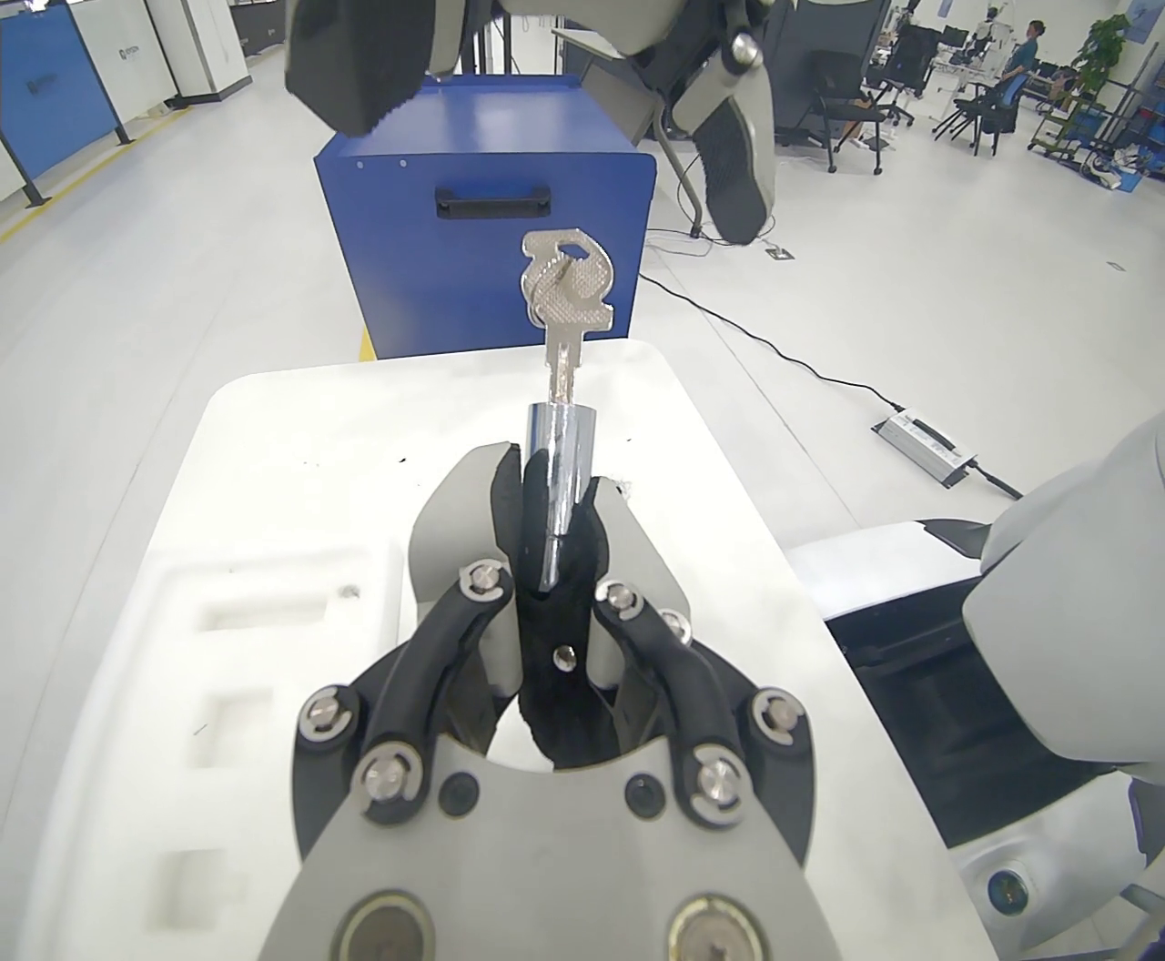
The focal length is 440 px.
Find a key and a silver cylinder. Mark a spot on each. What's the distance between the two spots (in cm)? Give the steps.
Key: pixel (564, 288), depth ≈ 12.5 cm
Silver cylinder: pixel (560, 429), depth ≈ 11.8 cm
Gap across the image ≈ 4.1 cm
Depth gap = 12.5 - 11.8 = 0.7 cm
Total distance = sqrt(gap across the image^2 + depth gap^2) = sqrt(4.1^2 + 0.7^2) = 4.2 cm
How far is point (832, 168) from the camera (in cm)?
318.9
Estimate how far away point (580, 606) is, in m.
0.105
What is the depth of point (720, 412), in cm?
146.9
